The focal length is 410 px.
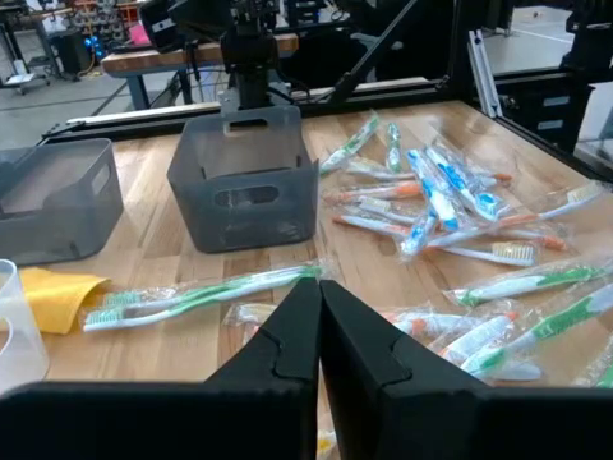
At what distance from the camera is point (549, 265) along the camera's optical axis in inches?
13.49

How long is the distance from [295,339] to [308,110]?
2.363 ft

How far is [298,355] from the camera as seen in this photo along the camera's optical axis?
6.6 cm

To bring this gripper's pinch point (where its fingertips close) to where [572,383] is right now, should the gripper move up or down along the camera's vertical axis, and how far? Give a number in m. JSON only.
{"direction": "down", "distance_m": 0.072}

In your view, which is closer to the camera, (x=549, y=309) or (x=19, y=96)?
(x=549, y=309)

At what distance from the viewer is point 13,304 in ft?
0.848

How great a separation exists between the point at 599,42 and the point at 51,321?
3.291 feet

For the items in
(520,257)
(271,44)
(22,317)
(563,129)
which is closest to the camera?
(22,317)

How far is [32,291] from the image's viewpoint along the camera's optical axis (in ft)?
1.037

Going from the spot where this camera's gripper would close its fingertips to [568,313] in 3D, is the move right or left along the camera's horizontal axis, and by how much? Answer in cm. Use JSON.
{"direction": "right", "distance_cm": 18.0}

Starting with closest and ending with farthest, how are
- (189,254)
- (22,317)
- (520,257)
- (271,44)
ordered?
(22,317) → (520,257) → (189,254) → (271,44)

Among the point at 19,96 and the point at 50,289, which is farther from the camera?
the point at 19,96

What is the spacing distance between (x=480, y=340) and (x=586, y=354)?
0.065m

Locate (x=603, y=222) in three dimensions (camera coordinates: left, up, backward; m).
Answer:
(-0.268, 0.006, -0.387)

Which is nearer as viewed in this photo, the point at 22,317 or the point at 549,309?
the point at 22,317

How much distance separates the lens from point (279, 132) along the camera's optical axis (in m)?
0.543

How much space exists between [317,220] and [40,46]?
17.360 feet

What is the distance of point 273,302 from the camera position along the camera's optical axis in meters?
0.333

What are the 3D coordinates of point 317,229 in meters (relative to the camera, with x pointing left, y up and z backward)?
(-0.010, 0.001, -0.417)

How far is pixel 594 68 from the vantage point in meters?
0.823

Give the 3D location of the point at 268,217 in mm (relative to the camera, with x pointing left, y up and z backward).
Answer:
(37, 12, -397)

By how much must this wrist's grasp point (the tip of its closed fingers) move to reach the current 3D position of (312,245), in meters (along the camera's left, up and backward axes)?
(-0.001, 0.005, -0.284)

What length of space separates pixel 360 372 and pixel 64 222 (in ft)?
1.331

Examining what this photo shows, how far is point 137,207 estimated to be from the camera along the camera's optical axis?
19.08 inches

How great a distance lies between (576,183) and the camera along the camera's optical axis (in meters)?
0.450

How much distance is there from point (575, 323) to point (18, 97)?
5.237 metres

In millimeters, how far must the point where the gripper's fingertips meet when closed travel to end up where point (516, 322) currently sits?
239
